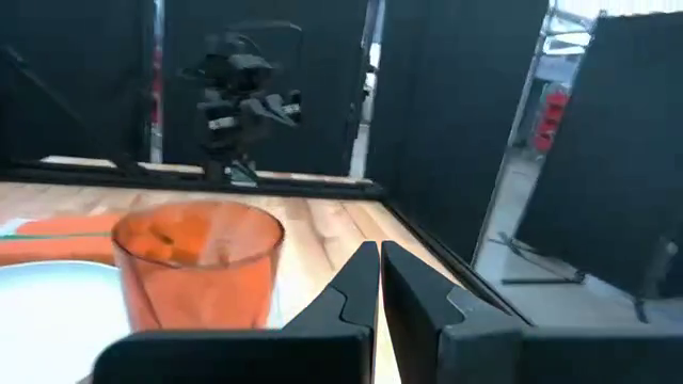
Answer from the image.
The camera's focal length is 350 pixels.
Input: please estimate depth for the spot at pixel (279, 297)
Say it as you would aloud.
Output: Forty centimetres
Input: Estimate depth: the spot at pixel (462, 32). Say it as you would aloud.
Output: One hundred sixty centimetres
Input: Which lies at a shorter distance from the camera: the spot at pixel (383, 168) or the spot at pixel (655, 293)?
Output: The spot at pixel (383, 168)
